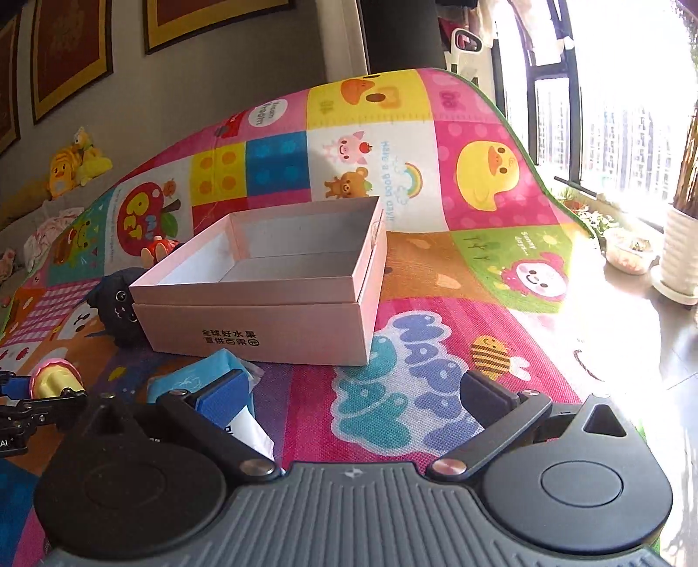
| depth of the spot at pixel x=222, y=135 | 47.8 centimetres. |
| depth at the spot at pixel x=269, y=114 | 47.8 centimetres. |
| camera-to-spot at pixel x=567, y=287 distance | 34.6 centimetres. |
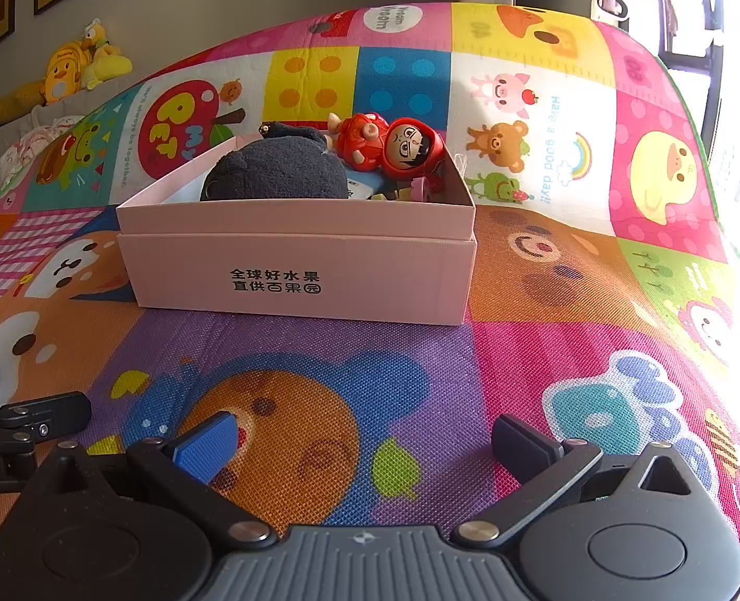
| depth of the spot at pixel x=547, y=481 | 6.8 centimetres. |
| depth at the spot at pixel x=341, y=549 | 5.0 centimetres. |
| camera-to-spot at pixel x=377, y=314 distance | 20.7 centimetres. |
